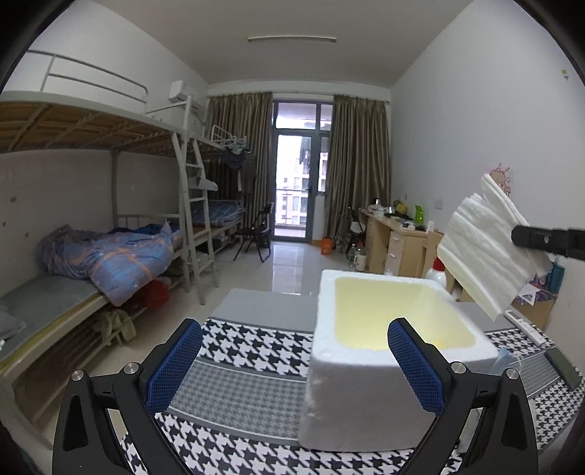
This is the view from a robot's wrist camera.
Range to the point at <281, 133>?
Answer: I'd estimate 3628 mm.
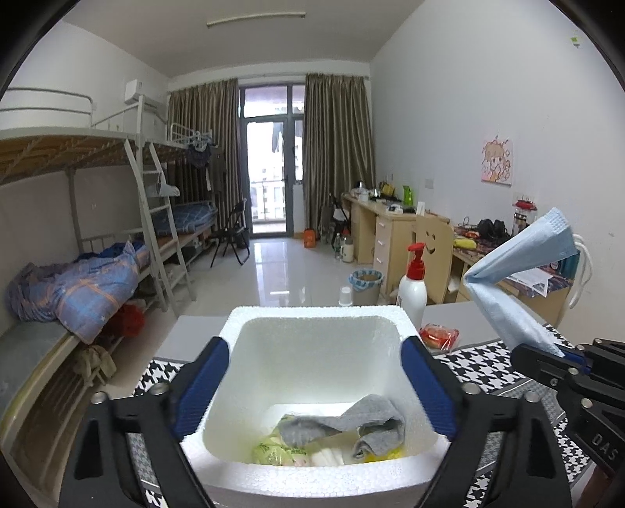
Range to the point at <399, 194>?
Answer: I'd estimate 2729 mm.
